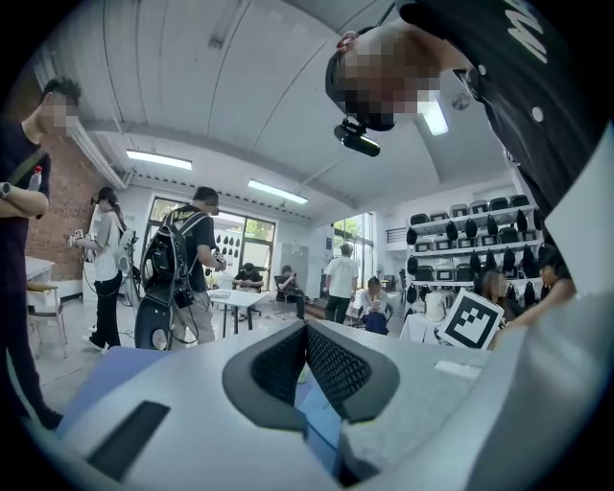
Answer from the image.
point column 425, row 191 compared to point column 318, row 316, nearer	point column 425, row 191
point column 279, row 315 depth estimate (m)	3.4
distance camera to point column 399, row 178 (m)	2.4
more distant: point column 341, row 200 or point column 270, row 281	point column 270, row 281
